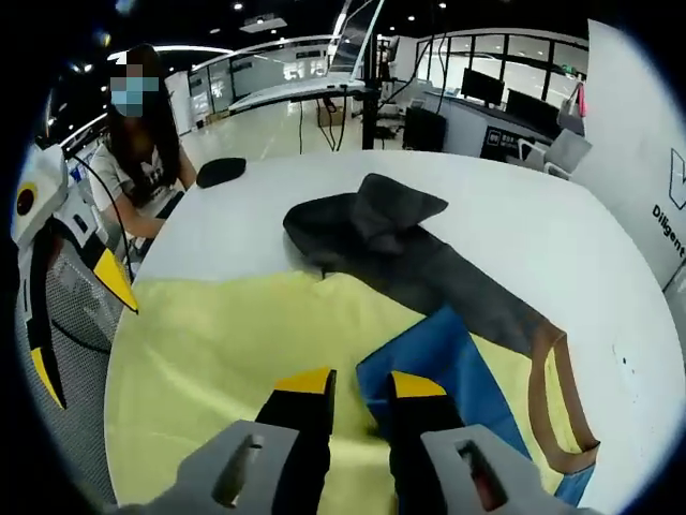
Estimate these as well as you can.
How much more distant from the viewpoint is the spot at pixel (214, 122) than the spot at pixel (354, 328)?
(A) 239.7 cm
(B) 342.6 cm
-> (B) 342.6 cm
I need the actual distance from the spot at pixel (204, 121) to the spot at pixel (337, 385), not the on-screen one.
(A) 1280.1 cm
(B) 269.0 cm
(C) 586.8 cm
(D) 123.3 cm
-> (C) 586.8 cm
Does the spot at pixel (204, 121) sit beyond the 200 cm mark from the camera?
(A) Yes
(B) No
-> (A) Yes
